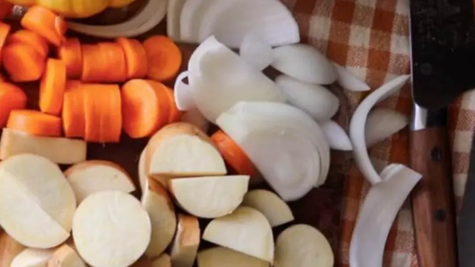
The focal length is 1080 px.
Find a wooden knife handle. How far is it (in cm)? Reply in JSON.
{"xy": [433, 212], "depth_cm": 65.8}
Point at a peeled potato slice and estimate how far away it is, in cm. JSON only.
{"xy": [111, 230], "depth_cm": 61.9}
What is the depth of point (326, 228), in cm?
66.2
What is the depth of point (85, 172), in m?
0.64
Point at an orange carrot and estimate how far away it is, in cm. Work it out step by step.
Position in the image: (143, 107)
Endpoints: (141, 137), (144, 79)
Span in pixels = sqrt((144 - 141)^2 + (137 - 79)^2) = 58 px
True span ≈ 3.6 cm
Depth = focal length * true span / span in pixels = 1080 * 3.6 / 58 = 67.0 cm
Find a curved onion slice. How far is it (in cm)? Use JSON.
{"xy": [378, 221], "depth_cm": 67.3}
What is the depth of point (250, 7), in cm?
68.9
